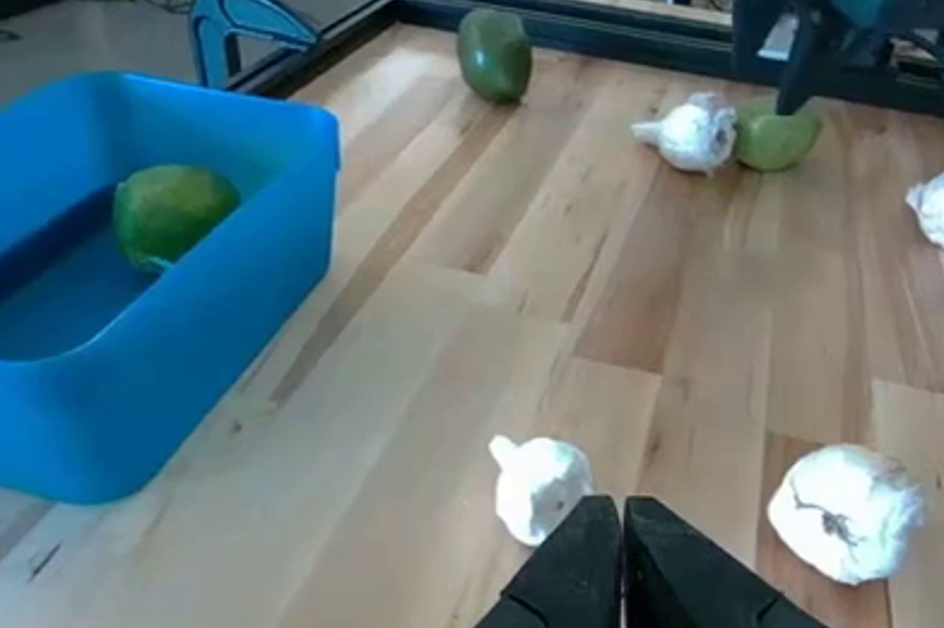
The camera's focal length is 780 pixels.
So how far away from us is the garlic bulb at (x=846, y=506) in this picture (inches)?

9.1 in.

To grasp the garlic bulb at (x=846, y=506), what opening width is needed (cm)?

4.1 cm.

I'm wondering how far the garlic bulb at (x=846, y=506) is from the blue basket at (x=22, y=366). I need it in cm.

23.1 cm.

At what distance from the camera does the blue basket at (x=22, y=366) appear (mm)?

202 mm.

